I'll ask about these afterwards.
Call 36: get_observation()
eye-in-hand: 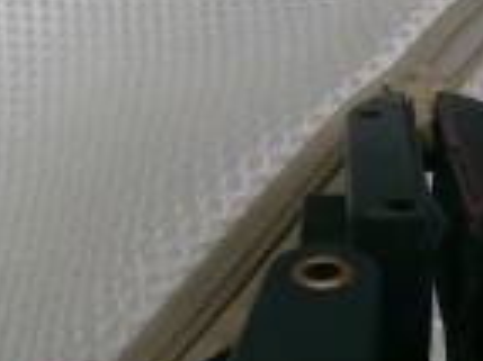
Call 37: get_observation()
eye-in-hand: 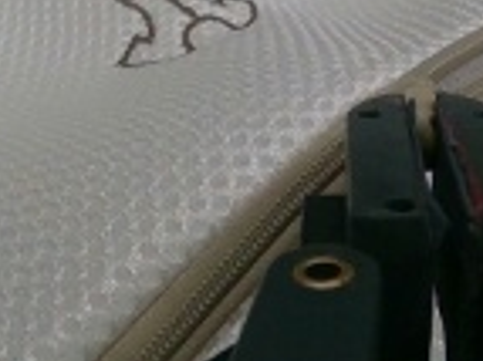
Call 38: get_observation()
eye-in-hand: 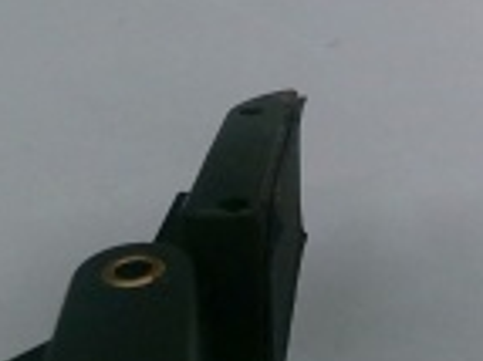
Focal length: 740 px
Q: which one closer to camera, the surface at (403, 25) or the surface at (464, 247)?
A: surface at (464, 247)
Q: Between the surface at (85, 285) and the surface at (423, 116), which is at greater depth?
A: surface at (423, 116)
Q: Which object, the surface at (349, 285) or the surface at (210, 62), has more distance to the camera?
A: surface at (210, 62)
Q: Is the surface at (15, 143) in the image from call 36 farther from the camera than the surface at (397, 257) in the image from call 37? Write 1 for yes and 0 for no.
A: 1
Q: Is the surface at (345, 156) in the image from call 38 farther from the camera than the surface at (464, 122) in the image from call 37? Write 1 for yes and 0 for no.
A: 1
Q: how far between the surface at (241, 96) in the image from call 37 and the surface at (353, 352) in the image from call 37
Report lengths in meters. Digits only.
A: 0.122
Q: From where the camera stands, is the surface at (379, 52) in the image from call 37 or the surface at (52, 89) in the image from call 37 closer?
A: surface at (379, 52) in the image from call 37
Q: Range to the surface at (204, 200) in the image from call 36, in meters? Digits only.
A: 0.130
